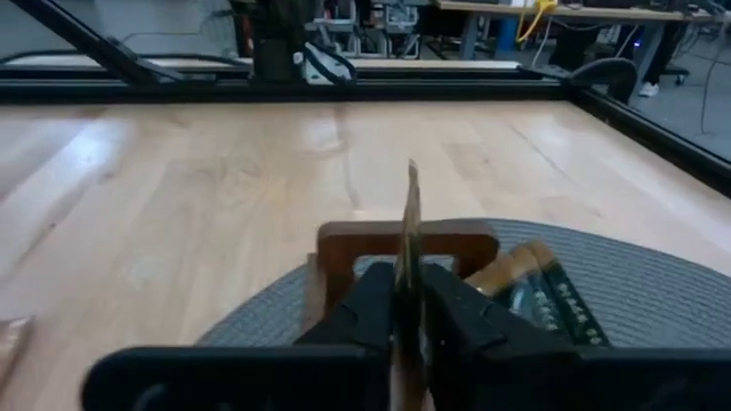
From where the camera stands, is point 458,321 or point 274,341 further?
point 274,341

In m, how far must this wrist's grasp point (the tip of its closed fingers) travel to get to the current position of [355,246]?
0.03

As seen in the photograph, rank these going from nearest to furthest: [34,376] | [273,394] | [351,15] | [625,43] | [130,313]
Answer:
[273,394] → [34,376] → [130,313] → [351,15] → [625,43]

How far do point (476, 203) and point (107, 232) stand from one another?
0.24 m

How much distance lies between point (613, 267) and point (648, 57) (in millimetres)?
2741

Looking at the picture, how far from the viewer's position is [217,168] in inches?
11.56

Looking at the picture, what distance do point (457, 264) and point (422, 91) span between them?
334mm

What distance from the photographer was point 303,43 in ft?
1.32

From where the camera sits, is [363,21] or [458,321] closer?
[458,321]

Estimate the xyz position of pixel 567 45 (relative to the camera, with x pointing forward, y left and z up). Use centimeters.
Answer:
(271.7, -148.4, 120.6)

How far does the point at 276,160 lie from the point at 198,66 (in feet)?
0.72

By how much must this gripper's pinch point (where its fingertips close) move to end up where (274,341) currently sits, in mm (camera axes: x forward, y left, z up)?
(61, 53, -43)

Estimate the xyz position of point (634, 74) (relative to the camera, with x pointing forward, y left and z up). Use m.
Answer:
(0.460, -0.337, 0.167)

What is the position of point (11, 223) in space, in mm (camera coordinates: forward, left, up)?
(230, 223, -10)

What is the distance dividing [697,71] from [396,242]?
4593mm

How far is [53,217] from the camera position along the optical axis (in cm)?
23.6

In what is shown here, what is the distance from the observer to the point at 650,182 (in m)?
0.31

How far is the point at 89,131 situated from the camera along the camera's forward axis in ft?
1.10

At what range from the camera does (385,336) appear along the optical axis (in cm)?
6.3

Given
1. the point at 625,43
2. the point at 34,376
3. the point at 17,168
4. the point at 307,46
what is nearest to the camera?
the point at 34,376

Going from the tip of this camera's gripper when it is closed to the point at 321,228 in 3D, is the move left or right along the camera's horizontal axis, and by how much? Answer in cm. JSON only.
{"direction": "left", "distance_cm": 2.8}

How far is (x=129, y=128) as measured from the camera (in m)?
0.34

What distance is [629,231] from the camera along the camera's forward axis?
0.25m

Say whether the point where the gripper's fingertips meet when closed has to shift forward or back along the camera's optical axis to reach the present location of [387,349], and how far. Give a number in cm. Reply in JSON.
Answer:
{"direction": "back", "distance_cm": 4.7}

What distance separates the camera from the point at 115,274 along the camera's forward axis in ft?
0.66

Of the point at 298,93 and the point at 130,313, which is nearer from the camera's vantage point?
the point at 130,313

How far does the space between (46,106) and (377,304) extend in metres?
0.47
